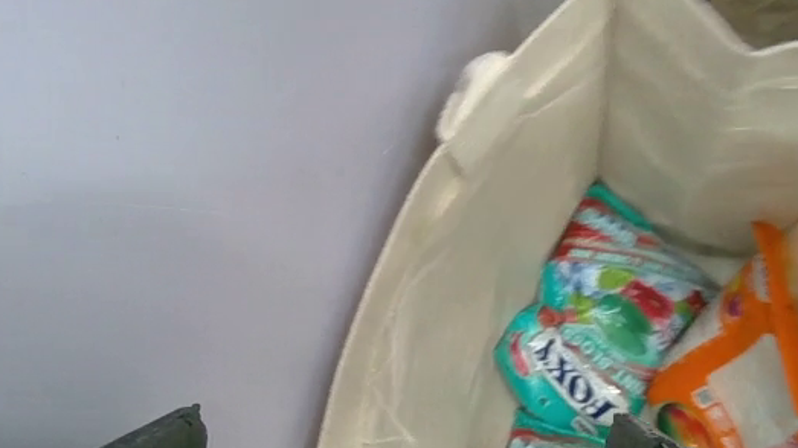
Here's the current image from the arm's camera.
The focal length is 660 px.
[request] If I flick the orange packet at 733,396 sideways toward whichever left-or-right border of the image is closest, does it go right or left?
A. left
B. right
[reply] B. right
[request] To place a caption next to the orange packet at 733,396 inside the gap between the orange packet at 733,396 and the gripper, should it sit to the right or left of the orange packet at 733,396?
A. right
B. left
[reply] B. left
